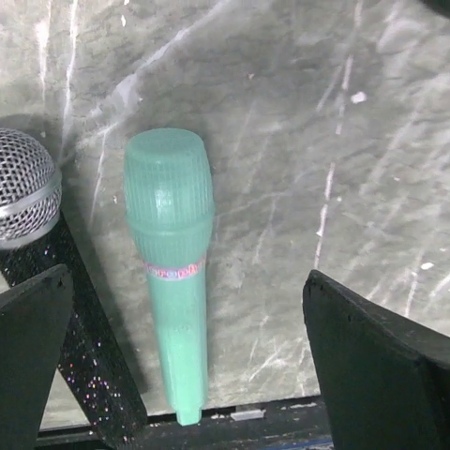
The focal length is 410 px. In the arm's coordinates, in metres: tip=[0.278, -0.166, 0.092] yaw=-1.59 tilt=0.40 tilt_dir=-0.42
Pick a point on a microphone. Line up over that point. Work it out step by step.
Microphone: pixel (168, 168)
Where the gripper would land: (175, 217)
Offset right in the image ≈ -0.002 m
Offset up in the image ≈ 0.023 m
Image right, in the arm's axes = (cos(yaw), sin(yaw)) = (cos(-1.59), sin(-1.59)) = (-0.019, -1.000)
Image up, in the arm's axes = (-sin(yaw), cos(yaw)) = (1.000, -0.019)
Move = offset right · image right + offset up · image up = -0.002 · (-0.019, -1.000) + 0.023 · (1.000, -0.019) = (0.023, 0.002) m
Target = tip + move = (0.278, -0.166) + (0.023, 0.002) = (0.301, -0.164) m
Distance to move = √(0.023² + 0.002²) = 0.023 m
Lined up before the move (within 0.02 m)? 0.023 ≥ 0.02, so no
